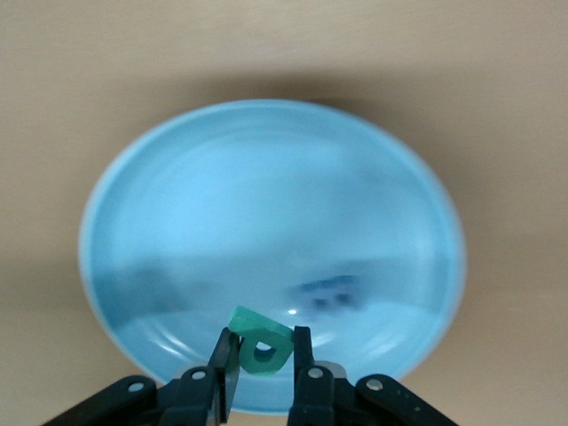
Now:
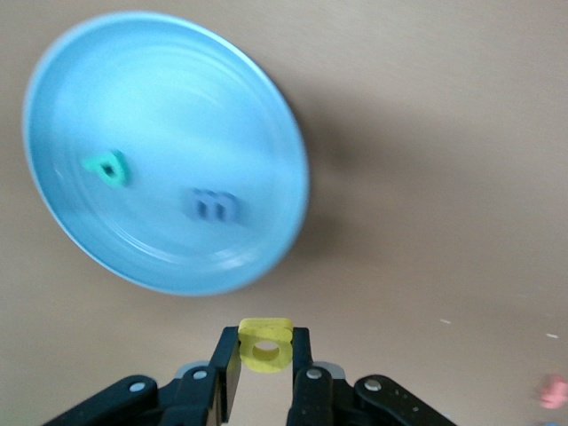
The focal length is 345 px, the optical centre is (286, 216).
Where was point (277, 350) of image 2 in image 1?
moved
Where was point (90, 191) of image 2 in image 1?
[180, 329]
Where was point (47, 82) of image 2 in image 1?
[98, 234]
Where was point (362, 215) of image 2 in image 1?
[520, 242]
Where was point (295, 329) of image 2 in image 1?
on the gripper
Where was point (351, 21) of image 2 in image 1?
[455, 12]
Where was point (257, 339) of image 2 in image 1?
moved
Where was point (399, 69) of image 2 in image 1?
[536, 48]
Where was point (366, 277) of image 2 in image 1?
[541, 309]
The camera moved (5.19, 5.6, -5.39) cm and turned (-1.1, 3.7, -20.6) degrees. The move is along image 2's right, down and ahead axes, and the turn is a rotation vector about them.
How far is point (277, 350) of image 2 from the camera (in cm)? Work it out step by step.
Match in image 1: it moved, so can't triangulate
Depth by eye ≈ 15.2 cm
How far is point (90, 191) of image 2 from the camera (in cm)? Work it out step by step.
Match in image 1: (180, 329)
Lens distortion: small
With the camera's turn undone = (180, 329) rotated by (1.1, -3.7, 20.6) degrees = (123, 275)
Parallax in y = 275 - 191 = 84 px
Pixels from centre = 275 - 216 = 59 px
Depth = (focal length × move down - pixels from centre × move ahead) / parallax = (345 × 5.6 - 59 × (-5.39)) / 84 = (1932 - (-318.01)) / 84 = 2250.01 / 84 = 26.8 cm
